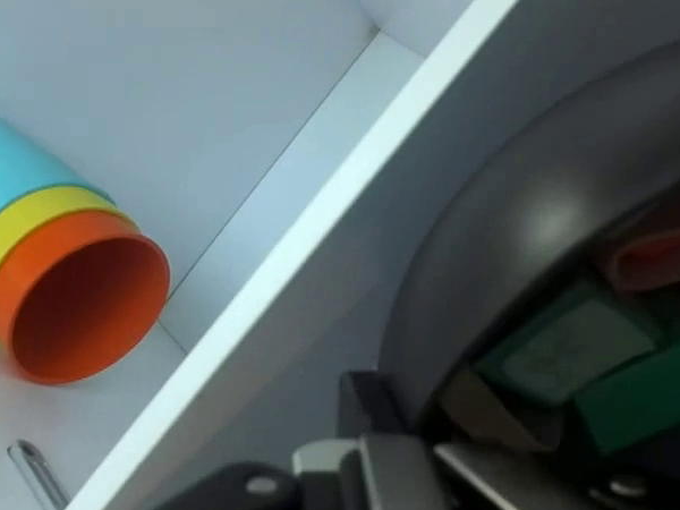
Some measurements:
Q: Give me the range from the camera to the black bowl seen at x=527, y=206.
a: 133 mm
b: 617 mm
c: 369 mm
d: 221 mm
A: a
Q: depth of pixel x=356, y=84
a: 1666 mm
b: 950 mm
c: 542 mm
d: 2921 mm
A: c
Q: I'm trying to tell which is farther from the camera, pixel x=71, y=17 or pixel x=498, y=206.
a: pixel x=498, y=206
b: pixel x=71, y=17
A: b
Q: In three-dimensional space, how far apart are the black bowl seen at x=527, y=206 and pixel x=356, y=84?
a: 422 mm
b: 1585 mm
c: 818 mm
A: a
Q: camera to pixel x=337, y=189 distance pls
a: 196 mm
b: 122 mm
A: a
Q: Which of pixel x=379, y=158 and pixel x=142, y=54 is at the front, depth-wise?
a: pixel x=142, y=54
b: pixel x=379, y=158
A: b
